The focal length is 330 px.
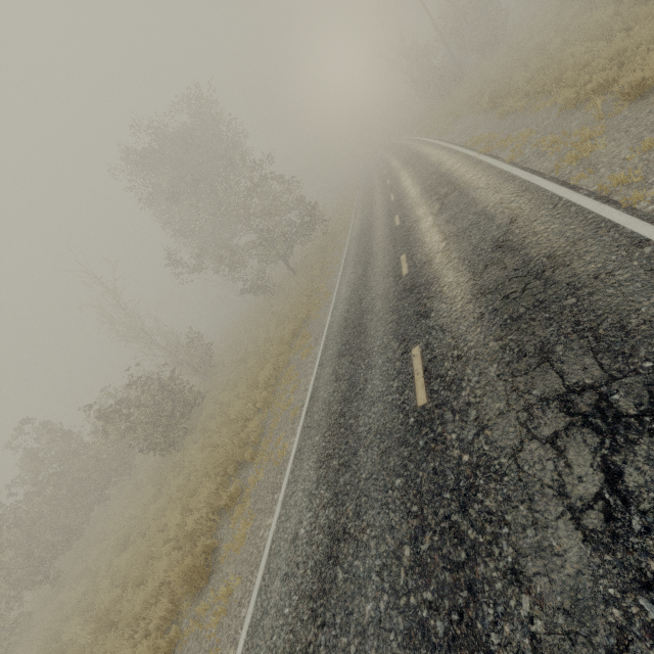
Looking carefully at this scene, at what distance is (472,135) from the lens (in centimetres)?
1524

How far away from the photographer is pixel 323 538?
4.89m

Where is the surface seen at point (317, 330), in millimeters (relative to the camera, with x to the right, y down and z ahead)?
(-388, 143, 13055)

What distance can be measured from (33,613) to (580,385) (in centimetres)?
2480

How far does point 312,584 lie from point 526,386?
3.87 metres

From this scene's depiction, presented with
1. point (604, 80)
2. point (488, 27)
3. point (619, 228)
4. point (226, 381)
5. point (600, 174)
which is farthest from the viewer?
point (488, 27)

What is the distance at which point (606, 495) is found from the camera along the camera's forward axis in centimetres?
275

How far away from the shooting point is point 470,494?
11.8 feet

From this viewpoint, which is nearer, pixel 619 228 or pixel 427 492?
pixel 427 492

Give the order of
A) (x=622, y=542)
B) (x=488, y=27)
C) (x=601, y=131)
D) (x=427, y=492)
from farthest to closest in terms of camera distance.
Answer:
(x=488, y=27), (x=601, y=131), (x=427, y=492), (x=622, y=542)

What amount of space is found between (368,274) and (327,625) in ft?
32.5

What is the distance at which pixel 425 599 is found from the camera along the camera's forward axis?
324 centimetres

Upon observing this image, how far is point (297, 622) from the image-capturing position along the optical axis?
424 cm

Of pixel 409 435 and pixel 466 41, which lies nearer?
pixel 409 435

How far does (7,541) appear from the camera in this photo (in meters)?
15.7

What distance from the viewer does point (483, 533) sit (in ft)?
10.6

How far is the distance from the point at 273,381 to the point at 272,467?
4.71m

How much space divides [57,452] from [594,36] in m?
31.8

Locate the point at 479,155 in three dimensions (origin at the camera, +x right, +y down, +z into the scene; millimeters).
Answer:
(5533, -6199, 11844)

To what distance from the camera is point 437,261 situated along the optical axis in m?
8.27

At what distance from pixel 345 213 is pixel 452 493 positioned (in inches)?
1182

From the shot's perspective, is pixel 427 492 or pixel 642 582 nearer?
pixel 642 582
